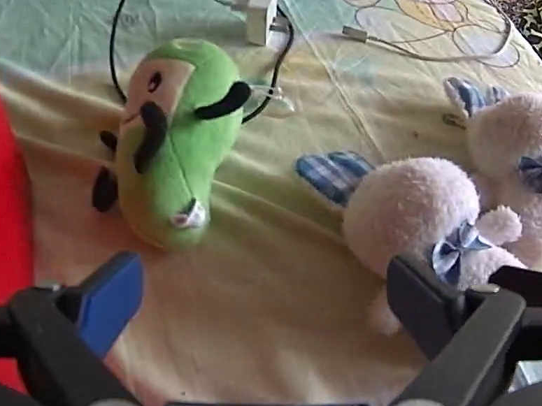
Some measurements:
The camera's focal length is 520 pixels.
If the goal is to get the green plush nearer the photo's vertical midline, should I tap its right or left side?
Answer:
Left
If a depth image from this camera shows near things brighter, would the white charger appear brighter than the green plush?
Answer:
No
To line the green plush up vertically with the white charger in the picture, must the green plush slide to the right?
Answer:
Yes
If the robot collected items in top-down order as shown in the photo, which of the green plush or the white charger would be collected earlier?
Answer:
The white charger
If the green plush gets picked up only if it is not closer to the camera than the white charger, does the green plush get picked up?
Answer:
No
